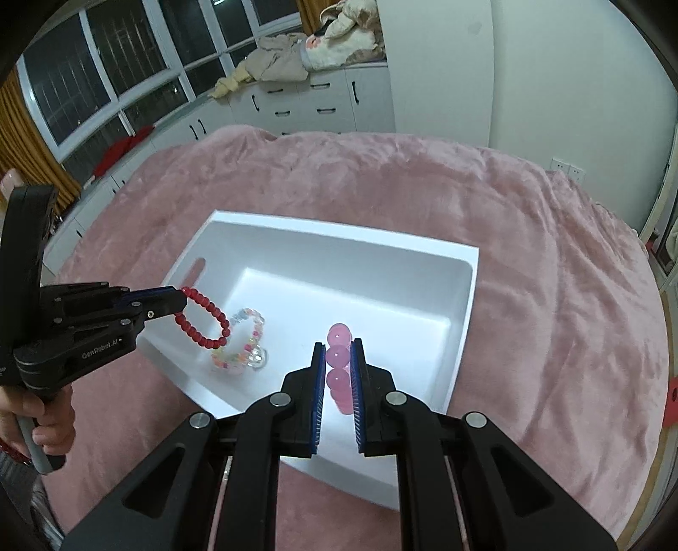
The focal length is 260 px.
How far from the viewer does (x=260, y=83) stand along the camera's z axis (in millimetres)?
1273

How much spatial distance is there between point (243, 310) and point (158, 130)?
72.42 inches

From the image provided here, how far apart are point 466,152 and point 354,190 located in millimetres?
229

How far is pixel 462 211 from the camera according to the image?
29.4 centimetres

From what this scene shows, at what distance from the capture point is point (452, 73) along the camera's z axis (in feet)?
1.95

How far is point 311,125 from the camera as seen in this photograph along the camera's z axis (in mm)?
1432

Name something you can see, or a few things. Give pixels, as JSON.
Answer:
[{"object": "pastel bracelet", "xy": [246, 339]}, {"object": "pink bracelet", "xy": [338, 356]}]

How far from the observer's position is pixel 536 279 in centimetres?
22.8

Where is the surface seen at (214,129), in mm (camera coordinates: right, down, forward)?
(-932, -1144, 1546)

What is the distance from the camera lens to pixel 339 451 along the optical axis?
196 millimetres

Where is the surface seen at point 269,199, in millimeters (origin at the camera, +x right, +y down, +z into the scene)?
(-116, -139, 411)

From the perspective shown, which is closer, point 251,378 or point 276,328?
point 251,378

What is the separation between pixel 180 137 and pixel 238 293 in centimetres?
171.9

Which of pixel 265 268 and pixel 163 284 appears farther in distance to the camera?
pixel 265 268

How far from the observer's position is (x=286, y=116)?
1.45 m

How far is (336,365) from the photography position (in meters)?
0.11

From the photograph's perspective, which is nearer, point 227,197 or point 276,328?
point 276,328

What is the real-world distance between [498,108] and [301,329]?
3.168ft
